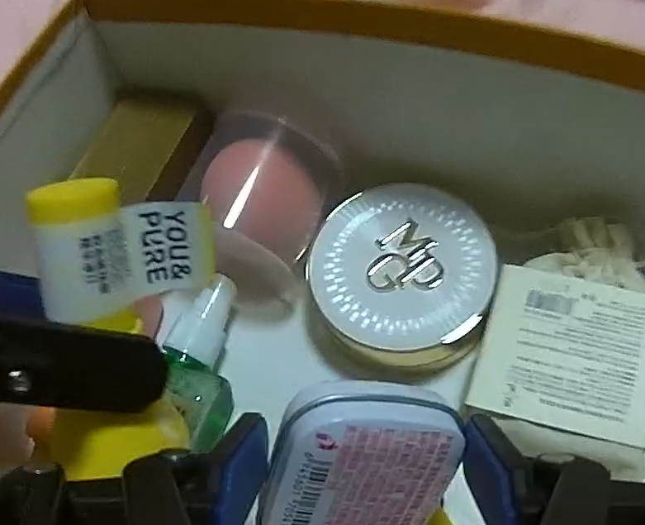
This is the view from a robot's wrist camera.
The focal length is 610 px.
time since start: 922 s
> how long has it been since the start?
922 seconds
> What is the distance between the camera and the spot @ (574,351)?
approx. 208 millimetres
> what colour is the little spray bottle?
it's a see-through green.
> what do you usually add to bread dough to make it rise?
yeast
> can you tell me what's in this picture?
a gripper is reaching over an open box holding small cosmetic-looking items, like a round compact, a spray bottle and a pink sponge-like thing in a clear case.
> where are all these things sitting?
inside an open box with a white interior
